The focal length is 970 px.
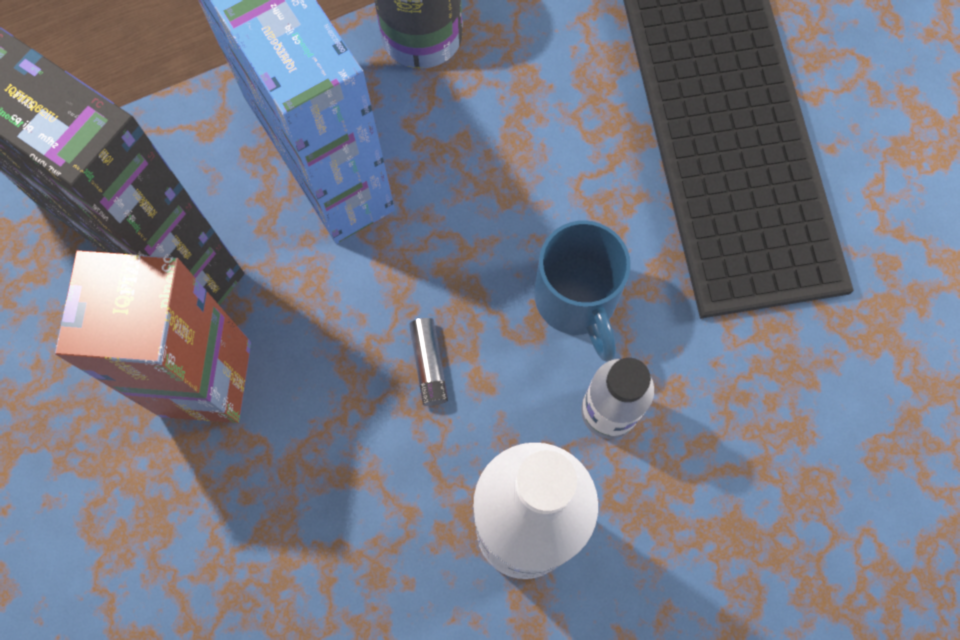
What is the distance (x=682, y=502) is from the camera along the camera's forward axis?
778 mm

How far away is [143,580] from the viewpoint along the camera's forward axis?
2.504 ft

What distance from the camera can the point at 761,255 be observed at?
32.27 inches

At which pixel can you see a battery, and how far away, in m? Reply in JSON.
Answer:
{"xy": [428, 362], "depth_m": 0.791}

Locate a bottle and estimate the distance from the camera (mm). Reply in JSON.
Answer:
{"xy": [617, 397], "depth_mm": 691}

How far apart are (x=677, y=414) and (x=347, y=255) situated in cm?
31.0

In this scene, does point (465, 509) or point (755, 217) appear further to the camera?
point (755, 217)

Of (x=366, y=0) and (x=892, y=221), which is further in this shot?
(x=366, y=0)

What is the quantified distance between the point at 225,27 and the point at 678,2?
1.434 ft

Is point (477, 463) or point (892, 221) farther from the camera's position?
point (892, 221)

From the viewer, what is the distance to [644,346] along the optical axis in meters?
0.81

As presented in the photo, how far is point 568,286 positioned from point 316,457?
253 millimetres

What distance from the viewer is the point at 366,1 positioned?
1740mm

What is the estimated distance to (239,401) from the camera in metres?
0.80

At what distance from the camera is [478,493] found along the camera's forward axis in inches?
23.27

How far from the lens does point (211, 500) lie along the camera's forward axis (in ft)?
2.56

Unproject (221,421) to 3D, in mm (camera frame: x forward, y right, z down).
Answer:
(796, -211, 83)

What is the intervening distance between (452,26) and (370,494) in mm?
406

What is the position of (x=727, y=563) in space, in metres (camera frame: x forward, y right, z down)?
(0.764, 0.194, 0.191)
